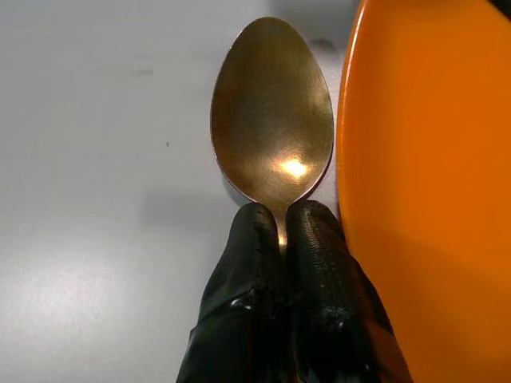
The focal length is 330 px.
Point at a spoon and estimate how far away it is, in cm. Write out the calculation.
Pixel: (272, 119)
Opposite edges: (211, 134), (333, 134)
Size in pixels = 333 - 211 = 122 px
Actual size ≈ 3.9 cm
Depth = focal length * actual size / size in pixels = 330 * 3.9 / 122 = 10.5 cm
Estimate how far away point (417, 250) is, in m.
0.107
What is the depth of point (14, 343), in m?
0.090
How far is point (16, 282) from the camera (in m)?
0.096
